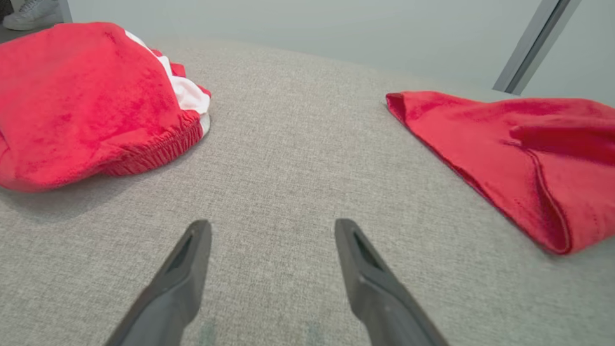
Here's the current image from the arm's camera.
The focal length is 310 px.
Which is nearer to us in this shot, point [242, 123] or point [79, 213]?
point [79, 213]
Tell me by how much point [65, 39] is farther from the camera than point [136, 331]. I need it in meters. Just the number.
0.172
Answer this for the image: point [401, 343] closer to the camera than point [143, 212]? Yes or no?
yes
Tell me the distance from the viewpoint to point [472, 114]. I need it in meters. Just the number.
0.282
